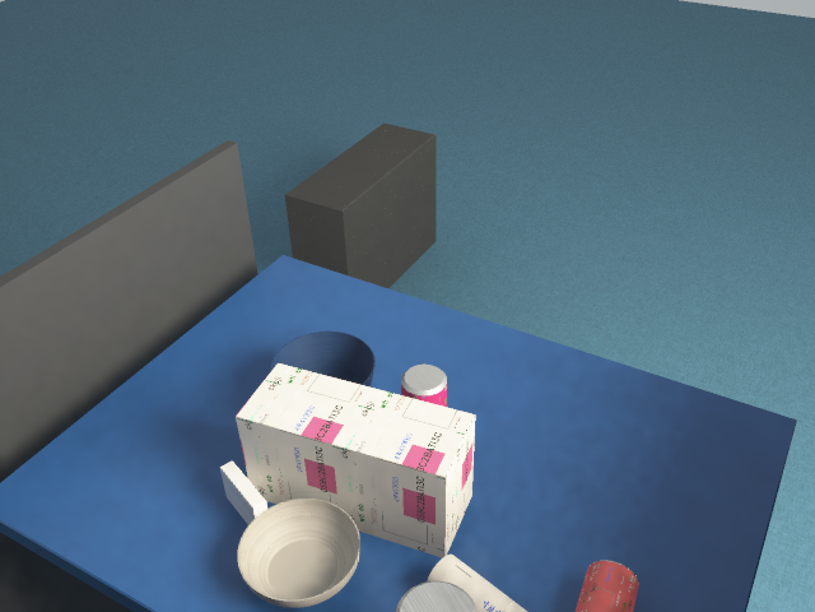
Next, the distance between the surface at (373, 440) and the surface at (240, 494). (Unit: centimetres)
17.5 centimetres

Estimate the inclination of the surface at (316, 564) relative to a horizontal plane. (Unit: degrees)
0°

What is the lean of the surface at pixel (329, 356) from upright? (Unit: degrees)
13°

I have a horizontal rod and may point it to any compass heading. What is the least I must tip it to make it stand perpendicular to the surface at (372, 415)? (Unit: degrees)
90°

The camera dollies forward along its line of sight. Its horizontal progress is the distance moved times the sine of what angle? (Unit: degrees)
53°

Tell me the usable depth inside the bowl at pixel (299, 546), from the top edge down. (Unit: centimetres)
3.9 centimetres

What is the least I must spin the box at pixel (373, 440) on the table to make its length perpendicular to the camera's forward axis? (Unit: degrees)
22°

